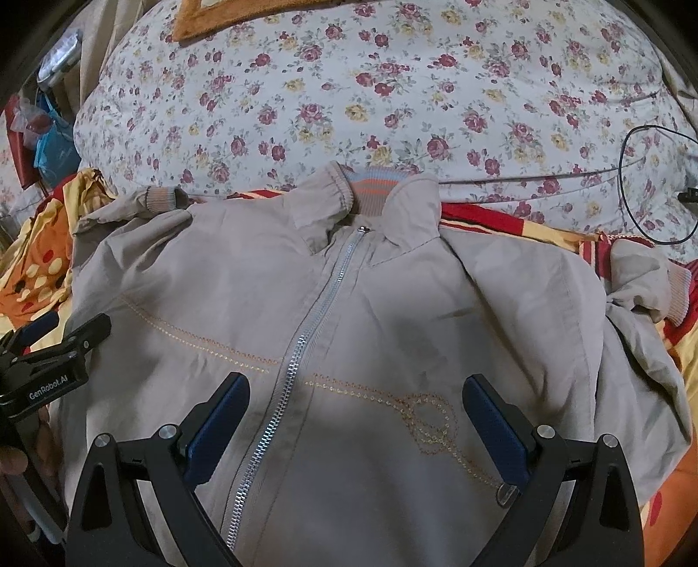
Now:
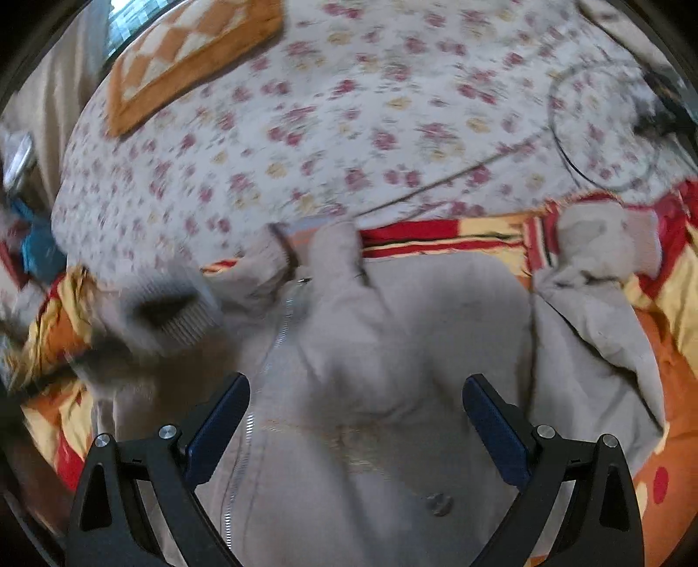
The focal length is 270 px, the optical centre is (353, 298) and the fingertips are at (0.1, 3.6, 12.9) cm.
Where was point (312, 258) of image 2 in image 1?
[388, 207]
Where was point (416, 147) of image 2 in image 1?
[503, 140]
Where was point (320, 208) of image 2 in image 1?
[394, 163]
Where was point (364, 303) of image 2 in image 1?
[444, 266]
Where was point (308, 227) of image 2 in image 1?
[382, 177]
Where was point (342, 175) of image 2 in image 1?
[426, 140]
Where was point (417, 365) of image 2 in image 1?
[491, 341]
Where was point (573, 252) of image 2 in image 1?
[626, 280]
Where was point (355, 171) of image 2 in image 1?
[440, 140]
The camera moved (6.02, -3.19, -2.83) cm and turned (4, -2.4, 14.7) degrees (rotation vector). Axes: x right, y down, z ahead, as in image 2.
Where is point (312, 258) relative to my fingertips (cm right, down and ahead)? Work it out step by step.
Same point in image 1: (388, 207)
Lens distortion: small
Corrected for the turn = (388, 207) rotated by (-4, 2.4, -14.7) degrees = (377, 220)
Parallax in x = 377 - 312 = 65 px
Pixels from centre = 377 - 353 = 24 px
Depth = (focal length * move right - pixels from centre * move ahead) / parallax = (270 * 6.02 - 24 * (-2.83)) / 65 = (1625.4 - (-67.92)) / 65 = 1693.32 / 65 = 26.1 cm
Right of the camera = (x - centre x) * depth / focal length = (312 - 353) * 26.1 / 270 = -4.0 cm
Down from the camera = (y - centre y) * depth / focal length = (258 - 298) * 26.1 / 270 = -3.9 cm
From the fingertips = (right, down, depth) - fingertips = (-4.0, -3.9, 26.1) - (0.1, 3.6, 12.9) = (-4.1, -7.5, 13.2) cm
Between the fingers? no
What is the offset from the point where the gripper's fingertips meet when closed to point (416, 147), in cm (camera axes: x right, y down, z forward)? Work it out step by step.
Same point in image 1: (503, 140)
Lens distortion: too large to triangulate
Depth: about 27.4 cm
Right of the camera: about 7.4 cm
Down from the camera: about -17.7 cm
From the fingertips = (right, down, depth) - fingertips = (7.4, -17.7, 27.4) - (0.1, 3.6, 12.9) = (7.3, -21.3, 14.5) cm
Between the fingers? no
